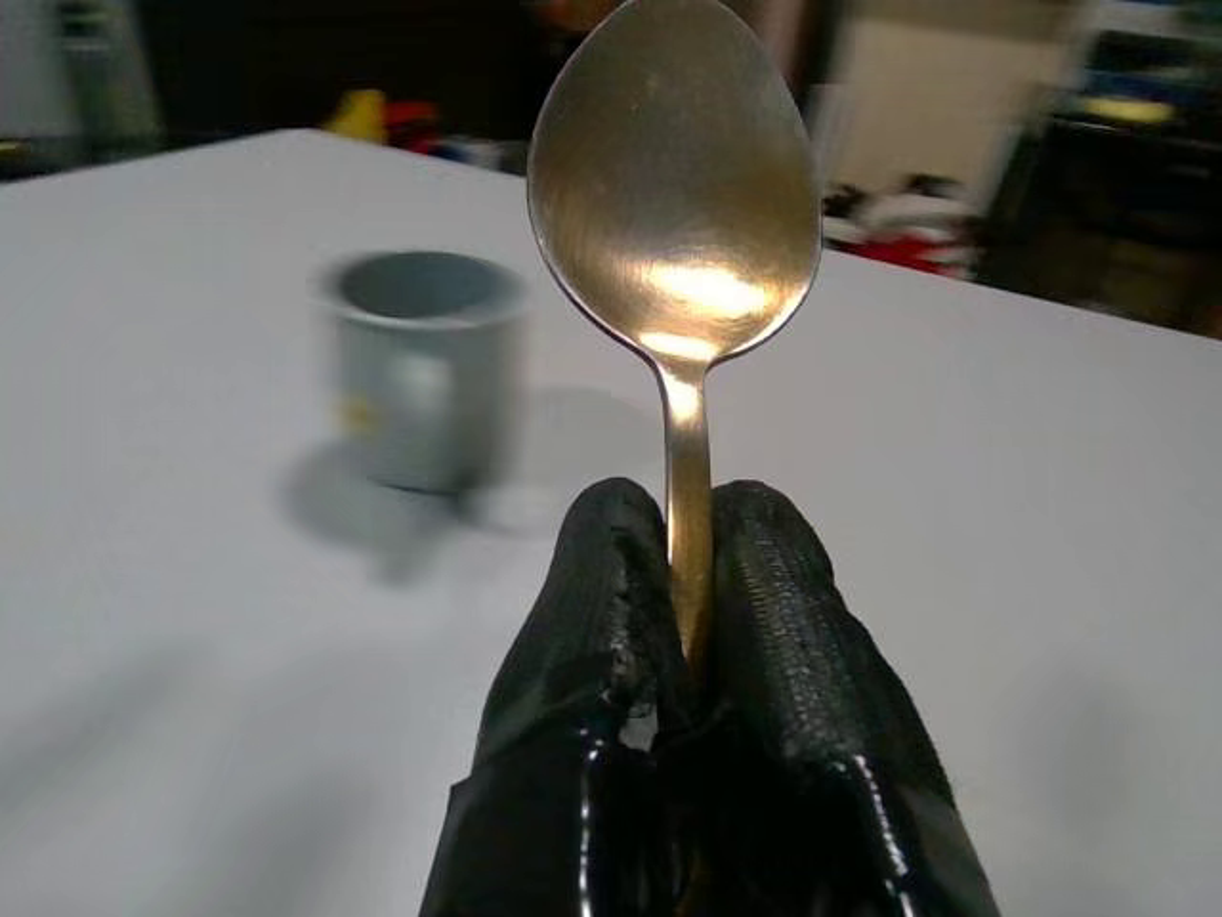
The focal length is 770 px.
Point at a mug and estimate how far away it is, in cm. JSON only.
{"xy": [401, 419], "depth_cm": 29.0}
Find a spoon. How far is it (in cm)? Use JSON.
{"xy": [673, 195], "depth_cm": 12.4}
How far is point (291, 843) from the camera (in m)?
0.207
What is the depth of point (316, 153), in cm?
85.6
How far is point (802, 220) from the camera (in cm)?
12.8
